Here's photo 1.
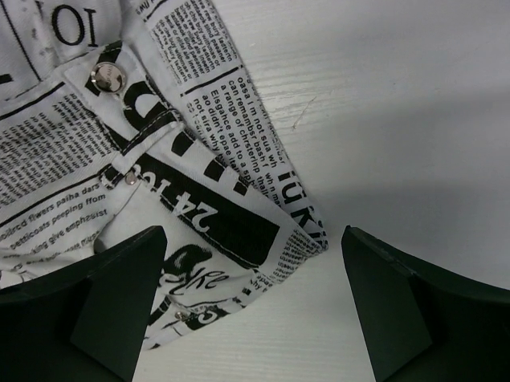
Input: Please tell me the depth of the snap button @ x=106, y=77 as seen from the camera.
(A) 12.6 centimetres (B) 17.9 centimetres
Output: (B) 17.9 centimetres
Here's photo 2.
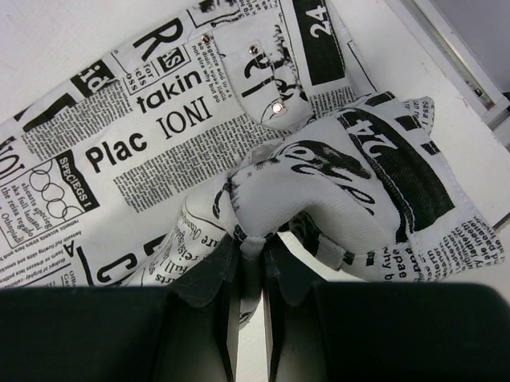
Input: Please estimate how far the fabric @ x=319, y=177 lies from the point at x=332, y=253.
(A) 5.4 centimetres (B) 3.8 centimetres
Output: (B) 3.8 centimetres
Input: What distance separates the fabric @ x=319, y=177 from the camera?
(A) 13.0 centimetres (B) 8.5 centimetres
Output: (A) 13.0 centimetres
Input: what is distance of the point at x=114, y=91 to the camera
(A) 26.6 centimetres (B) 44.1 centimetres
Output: (A) 26.6 centimetres
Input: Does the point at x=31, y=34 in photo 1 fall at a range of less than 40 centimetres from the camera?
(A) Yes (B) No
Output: (A) Yes
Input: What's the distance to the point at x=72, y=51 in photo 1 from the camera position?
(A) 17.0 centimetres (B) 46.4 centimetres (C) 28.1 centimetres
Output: (A) 17.0 centimetres
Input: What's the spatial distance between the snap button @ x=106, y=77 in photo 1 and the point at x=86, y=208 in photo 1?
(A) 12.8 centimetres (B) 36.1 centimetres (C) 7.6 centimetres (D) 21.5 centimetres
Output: (C) 7.6 centimetres
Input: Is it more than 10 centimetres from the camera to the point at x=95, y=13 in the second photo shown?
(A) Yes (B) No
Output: (A) Yes
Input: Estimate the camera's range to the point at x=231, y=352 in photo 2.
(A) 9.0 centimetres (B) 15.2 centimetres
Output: (A) 9.0 centimetres
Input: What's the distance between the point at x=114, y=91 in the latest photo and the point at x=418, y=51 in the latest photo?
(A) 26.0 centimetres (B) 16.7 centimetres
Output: (A) 26.0 centimetres
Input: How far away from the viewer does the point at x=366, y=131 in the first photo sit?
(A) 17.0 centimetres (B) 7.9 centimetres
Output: (A) 17.0 centimetres
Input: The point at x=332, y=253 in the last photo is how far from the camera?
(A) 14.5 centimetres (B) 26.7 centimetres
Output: (A) 14.5 centimetres
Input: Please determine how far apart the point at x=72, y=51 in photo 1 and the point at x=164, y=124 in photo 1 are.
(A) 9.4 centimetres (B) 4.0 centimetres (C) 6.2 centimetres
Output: (C) 6.2 centimetres
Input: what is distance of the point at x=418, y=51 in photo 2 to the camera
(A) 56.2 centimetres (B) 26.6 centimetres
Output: (B) 26.6 centimetres
